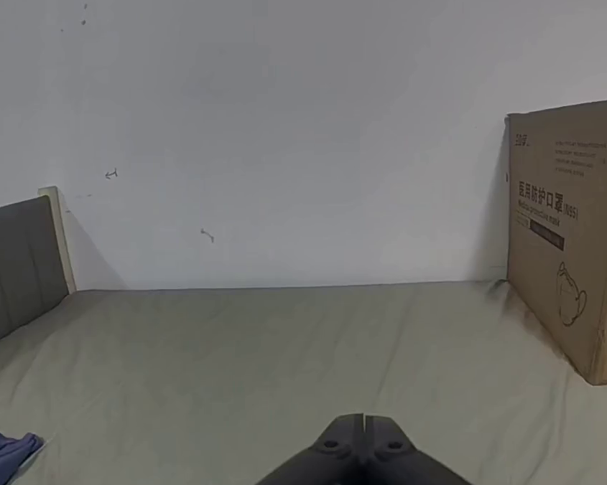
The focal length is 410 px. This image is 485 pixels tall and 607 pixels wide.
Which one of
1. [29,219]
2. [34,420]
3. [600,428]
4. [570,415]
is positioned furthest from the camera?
[29,219]

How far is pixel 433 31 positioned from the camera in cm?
101.9

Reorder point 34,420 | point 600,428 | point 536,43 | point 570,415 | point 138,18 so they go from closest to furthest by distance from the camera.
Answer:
point 600,428
point 570,415
point 34,420
point 536,43
point 138,18

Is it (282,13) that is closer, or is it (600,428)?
(600,428)

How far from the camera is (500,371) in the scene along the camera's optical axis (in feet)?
2.161

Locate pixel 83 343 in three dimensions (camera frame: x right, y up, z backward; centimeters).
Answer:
(-56.1, -24.7, -93.1)

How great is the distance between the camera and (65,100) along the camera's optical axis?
3.772 ft

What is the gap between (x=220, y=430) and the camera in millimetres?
591

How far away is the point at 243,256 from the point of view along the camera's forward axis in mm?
1231

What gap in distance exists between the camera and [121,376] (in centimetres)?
77.0

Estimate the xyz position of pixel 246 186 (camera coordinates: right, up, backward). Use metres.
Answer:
(-0.167, 0.163, -1.182)

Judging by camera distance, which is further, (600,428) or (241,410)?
(241,410)

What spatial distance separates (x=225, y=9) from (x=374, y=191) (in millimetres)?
692

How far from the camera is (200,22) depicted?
1.071 metres

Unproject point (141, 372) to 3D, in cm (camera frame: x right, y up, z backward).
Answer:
(-33.8, -26.3, -78.1)

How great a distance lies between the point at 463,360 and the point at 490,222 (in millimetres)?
585

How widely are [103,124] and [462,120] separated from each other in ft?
3.564

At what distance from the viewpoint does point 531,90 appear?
1030mm

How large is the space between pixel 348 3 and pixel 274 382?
0.993 m

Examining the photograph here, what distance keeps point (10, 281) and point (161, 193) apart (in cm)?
57.7

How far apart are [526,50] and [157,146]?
113.3 centimetres

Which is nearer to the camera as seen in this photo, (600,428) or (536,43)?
(600,428)

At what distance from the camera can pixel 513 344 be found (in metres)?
0.745
